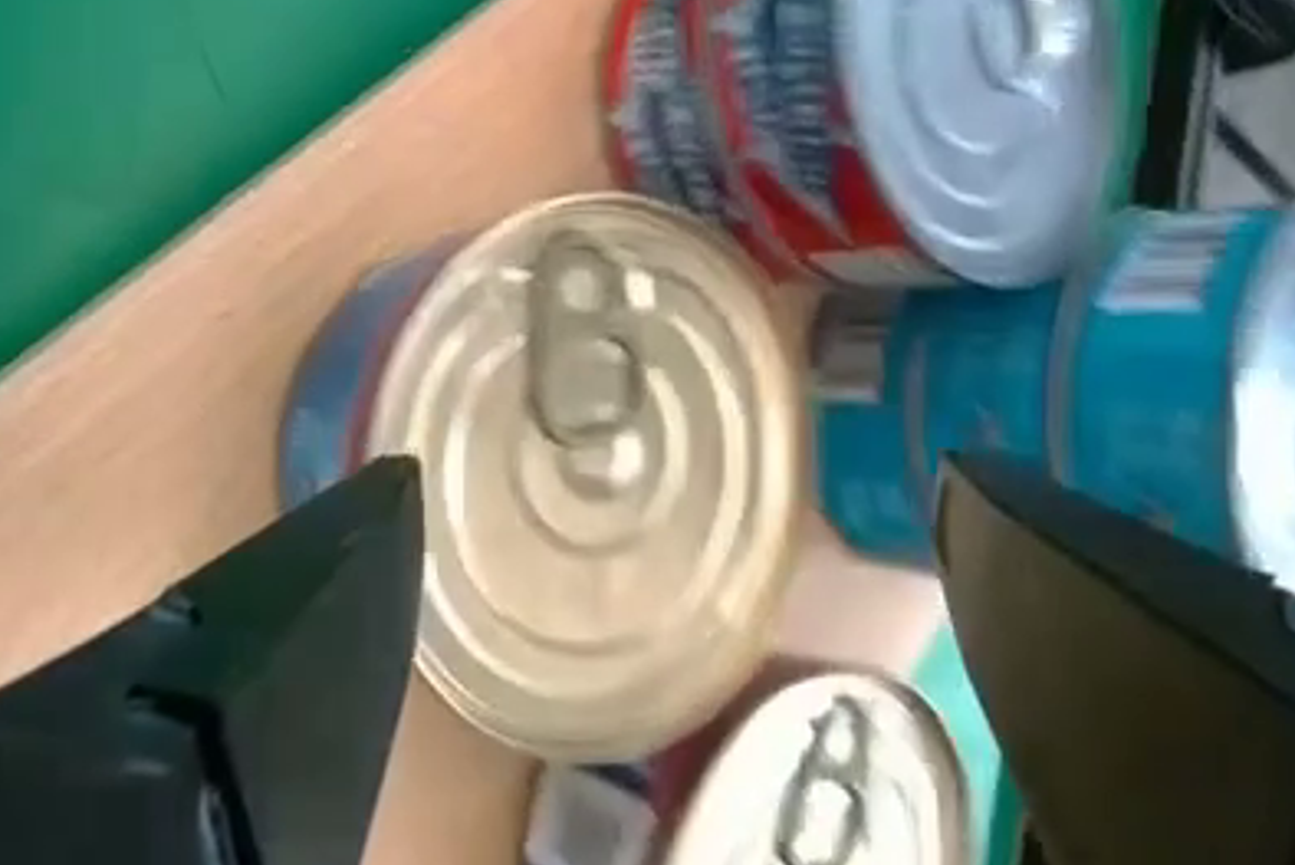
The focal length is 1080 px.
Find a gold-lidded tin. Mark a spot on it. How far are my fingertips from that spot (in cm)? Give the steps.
Where the fingertips would meet: pixel (663, 517), depth ~ 10.9 cm
Gold-lidded tin: pixel (586, 458), depth ~ 17.5 cm
Ahead = object depth - fingertip depth = 17.5 - 10.9 = 6.6 cm
Right of the fingertips ~ -0.6 cm
Down from the fingertips ~ 0.2 cm
Total distance = sqrt(ahead**2 + right**2 + down**2) = sqrt(6.6**2 + (-0.6)**2 + 0.2**2) = 6.6 cm
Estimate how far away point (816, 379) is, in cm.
24.9
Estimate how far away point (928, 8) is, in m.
0.18
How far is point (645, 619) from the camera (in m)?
0.18
